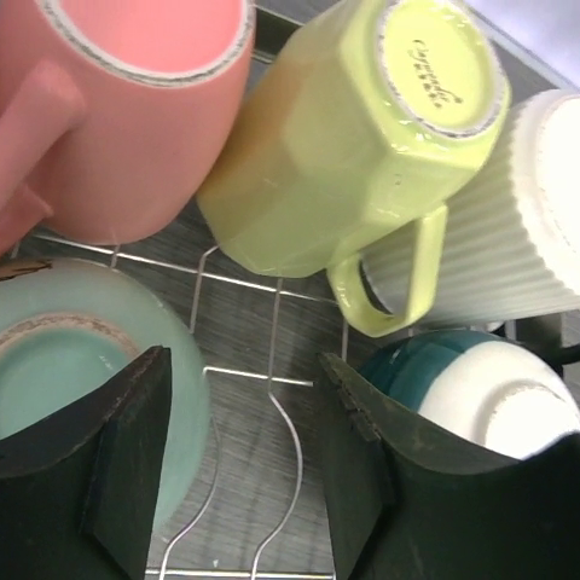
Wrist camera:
How far ahead along the tool axis is the ribbed white mug from the TCP? Answer in a sentence.
Answer:
Measured along the approach axis, the fingertips are short of the ribbed white mug by 5.5 centimeters.
how far is the ribbed white mug off the gripper centerline, left or right? Answer in a sentence.
Answer:
Lining my fingers up with the ribbed white mug takes a sideways move of 11.0 centimeters to the right.
